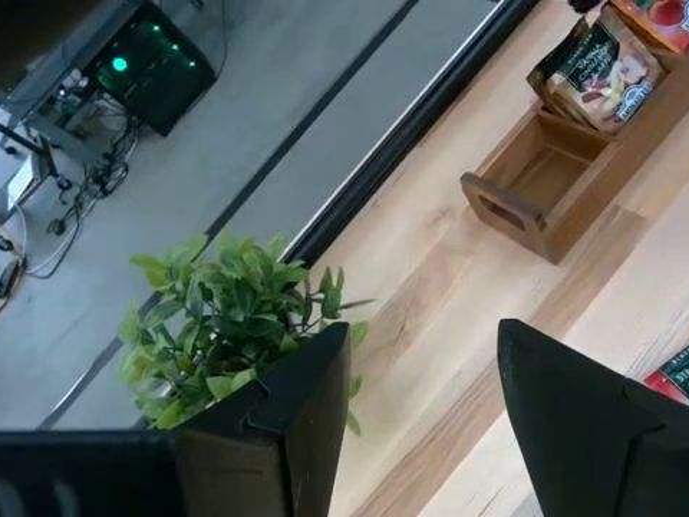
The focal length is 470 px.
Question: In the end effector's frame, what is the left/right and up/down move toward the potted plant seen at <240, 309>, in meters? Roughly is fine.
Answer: 0.10m left, then 0.07m down

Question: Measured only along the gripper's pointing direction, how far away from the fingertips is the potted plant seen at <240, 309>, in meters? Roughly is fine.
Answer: about 0.17m

